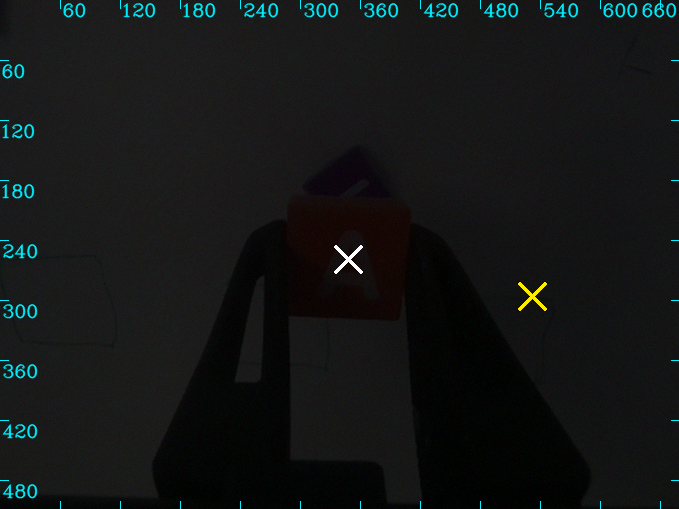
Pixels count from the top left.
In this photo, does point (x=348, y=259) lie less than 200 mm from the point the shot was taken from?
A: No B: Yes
B

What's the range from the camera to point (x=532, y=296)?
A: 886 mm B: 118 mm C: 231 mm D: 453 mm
C

